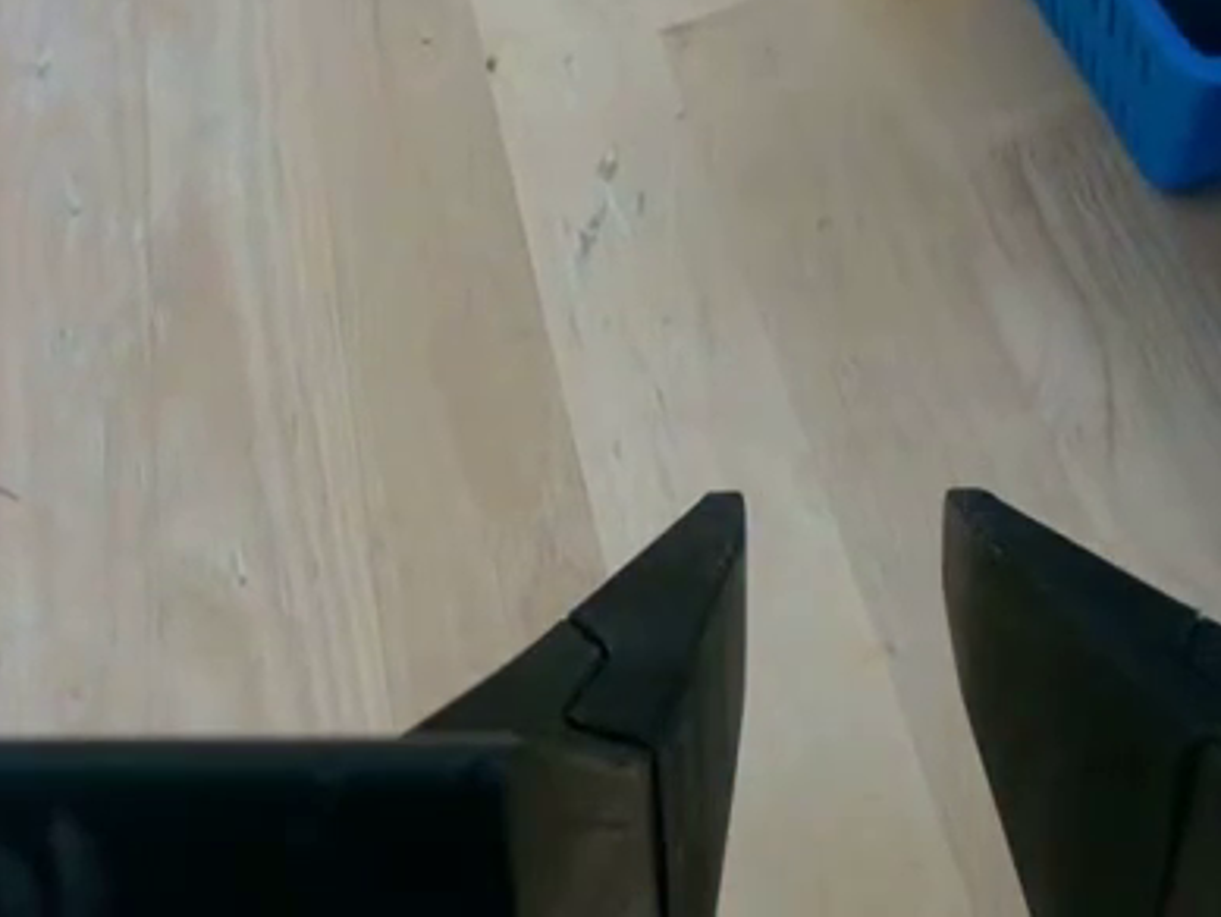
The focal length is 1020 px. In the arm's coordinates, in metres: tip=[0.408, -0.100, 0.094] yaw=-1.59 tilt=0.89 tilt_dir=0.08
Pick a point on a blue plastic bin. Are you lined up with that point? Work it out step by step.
Blue plastic bin: pixel (1166, 86)
Spot straight below the gripper: (861, 706)
Error right in the picture ≈ 0.064 m
Error up in the picture ≈ 0.099 m
Picture right, in the arm's axes = (cos(yaw), sin(yaw)) = (cos(-1.59), sin(-1.59)) = (-0.019, -1.000)
Picture up, in the arm's axes = (-sin(yaw), cos(yaw)) = (1.000, -0.019)
Move = error right × picture right + error up × picture up = 0.064 × (-0.019, -1.000) + 0.099 × (1.000, -0.019) = (0.098, -0.066) m
Goal = tip + move = (0.408, -0.100) + (0.098, -0.066) = (0.506, -0.166) m
Length of the move = √(0.098² + (-0.066)²) = 0.118 m
Lined up (within 0.02 m)? 0.118 ≥ 0.02, so no
